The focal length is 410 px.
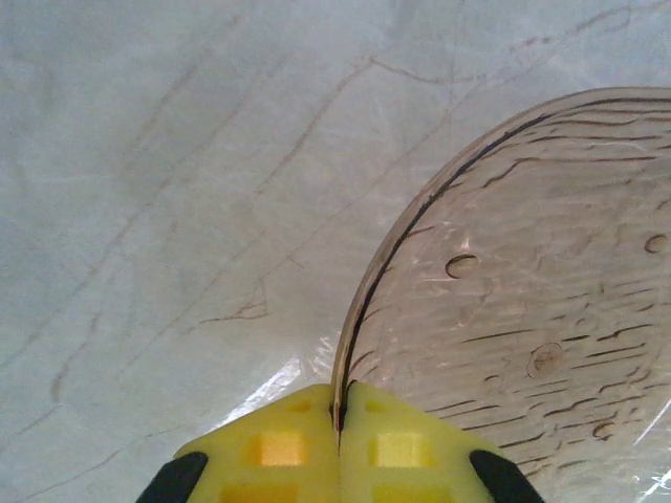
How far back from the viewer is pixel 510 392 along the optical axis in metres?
0.125

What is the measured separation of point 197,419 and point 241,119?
7.9 centimetres

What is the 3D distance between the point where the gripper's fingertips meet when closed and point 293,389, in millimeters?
24

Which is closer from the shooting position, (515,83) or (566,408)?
(515,83)

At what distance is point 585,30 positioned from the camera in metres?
0.094

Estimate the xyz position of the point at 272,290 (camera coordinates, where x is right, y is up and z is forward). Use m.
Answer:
(-0.015, -0.009, 0.103)

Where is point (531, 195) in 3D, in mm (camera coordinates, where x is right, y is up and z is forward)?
(51, 15, 105)

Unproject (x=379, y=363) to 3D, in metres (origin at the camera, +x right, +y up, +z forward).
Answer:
(0.013, -0.030, 0.112)

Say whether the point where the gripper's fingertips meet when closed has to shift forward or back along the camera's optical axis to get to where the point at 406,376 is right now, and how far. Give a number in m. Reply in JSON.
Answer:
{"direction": "forward", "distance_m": 0.022}

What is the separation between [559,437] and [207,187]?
0.451ft

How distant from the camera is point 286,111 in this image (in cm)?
8.9

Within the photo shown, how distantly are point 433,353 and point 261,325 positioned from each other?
4.8 centimetres

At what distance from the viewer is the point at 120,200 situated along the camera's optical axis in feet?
0.293

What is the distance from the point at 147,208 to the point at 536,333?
11.0cm

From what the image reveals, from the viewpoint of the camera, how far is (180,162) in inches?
3.50

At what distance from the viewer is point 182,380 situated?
0.107 meters

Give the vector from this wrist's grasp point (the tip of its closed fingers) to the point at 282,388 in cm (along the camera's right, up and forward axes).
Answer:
(-1.5, -0.2, 2.0)

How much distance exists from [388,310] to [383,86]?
5.5 cm

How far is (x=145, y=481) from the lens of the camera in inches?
4.55

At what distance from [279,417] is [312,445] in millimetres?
11

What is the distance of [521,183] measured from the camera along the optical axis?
10.3cm

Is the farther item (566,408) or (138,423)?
(566,408)

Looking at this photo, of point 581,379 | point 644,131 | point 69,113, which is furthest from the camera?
point 581,379

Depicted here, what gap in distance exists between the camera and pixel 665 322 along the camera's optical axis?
0.417 ft

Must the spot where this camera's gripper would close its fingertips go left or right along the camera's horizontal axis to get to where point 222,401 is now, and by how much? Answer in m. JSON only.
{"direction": "left", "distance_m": 0.031}

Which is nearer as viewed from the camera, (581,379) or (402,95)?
(402,95)

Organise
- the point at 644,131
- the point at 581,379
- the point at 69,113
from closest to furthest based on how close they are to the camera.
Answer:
the point at 69,113, the point at 644,131, the point at 581,379
